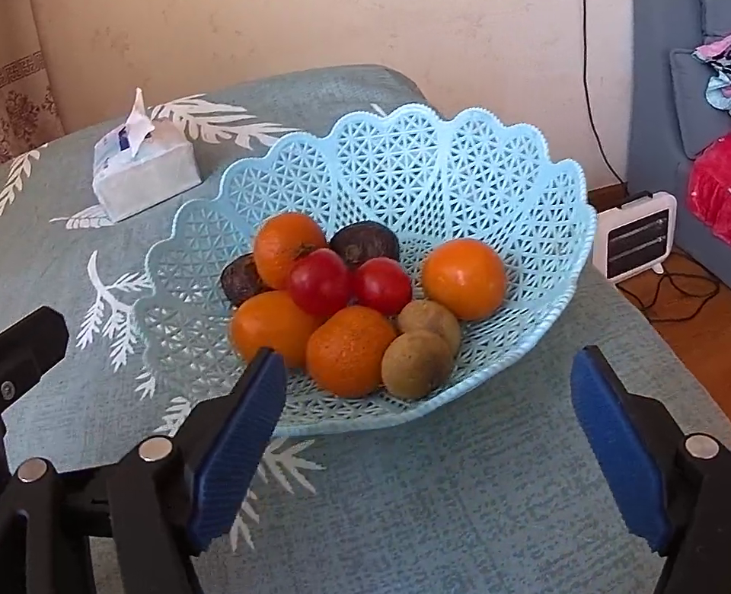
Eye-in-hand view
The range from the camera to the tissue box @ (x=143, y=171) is 36 centimeters.
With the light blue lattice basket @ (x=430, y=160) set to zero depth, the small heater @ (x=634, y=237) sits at 86 centimeters.
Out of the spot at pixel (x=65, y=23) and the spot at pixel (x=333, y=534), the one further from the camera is the spot at pixel (x=65, y=23).
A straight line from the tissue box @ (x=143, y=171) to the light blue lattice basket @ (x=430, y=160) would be 25 centimeters long.
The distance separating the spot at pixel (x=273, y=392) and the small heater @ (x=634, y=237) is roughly 128 centimeters.
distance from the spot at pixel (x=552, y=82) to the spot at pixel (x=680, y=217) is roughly 58 centimeters
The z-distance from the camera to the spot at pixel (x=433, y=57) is 112 centimeters.
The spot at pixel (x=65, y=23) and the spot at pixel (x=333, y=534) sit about 131 centimeters from each other.
